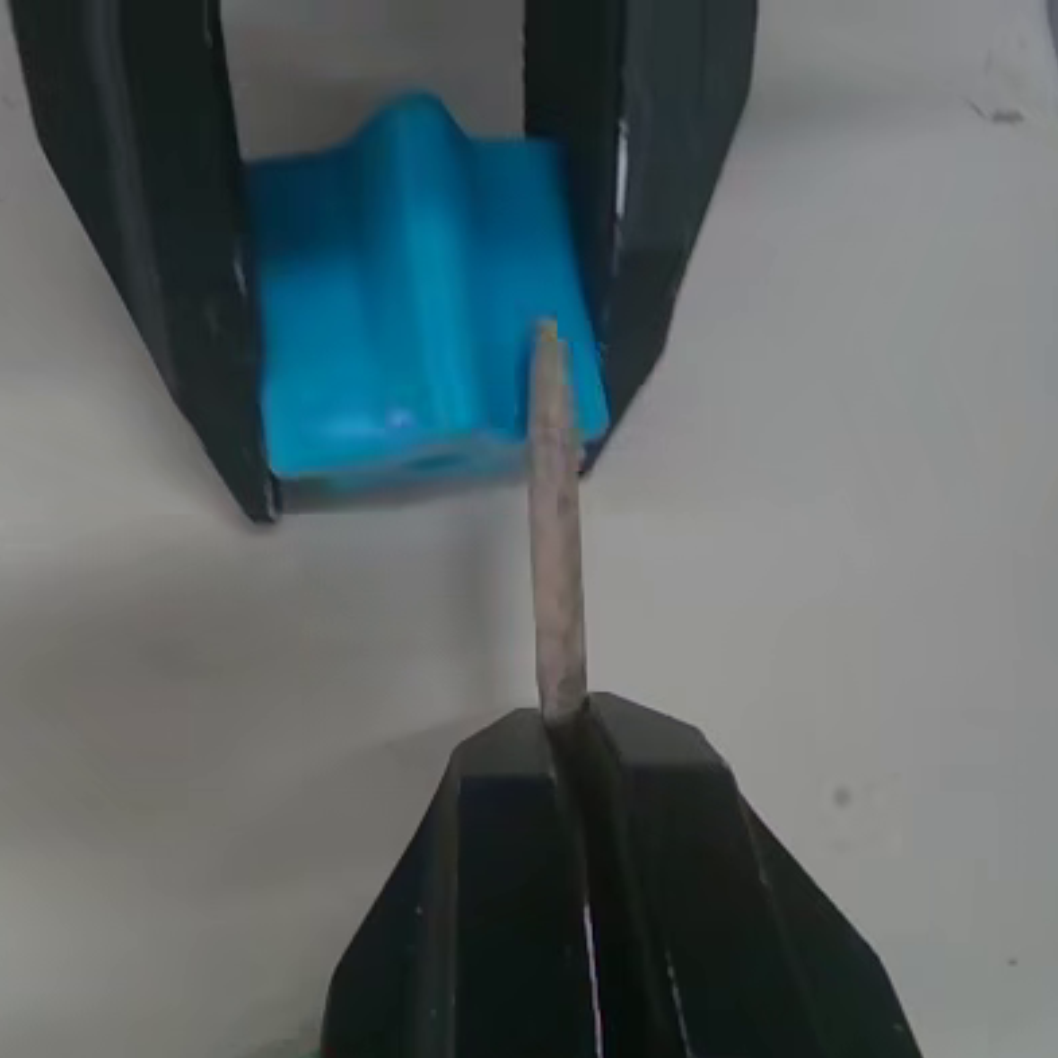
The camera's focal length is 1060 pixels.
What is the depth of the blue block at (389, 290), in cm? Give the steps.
Real span ≈ 2.9 cm
Endpoints: (259, 304), (578, 270)
Span in pixels = sqrt((578 - 259)^2 + (304 - 270)^2) = 321 px
Distance from the camera = focal length * real span / span in pixels = 1060 * 2.9 / 321 = 9.6 cm
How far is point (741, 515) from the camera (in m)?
0.121
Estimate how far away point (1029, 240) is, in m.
0.133
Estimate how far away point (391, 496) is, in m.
0.115
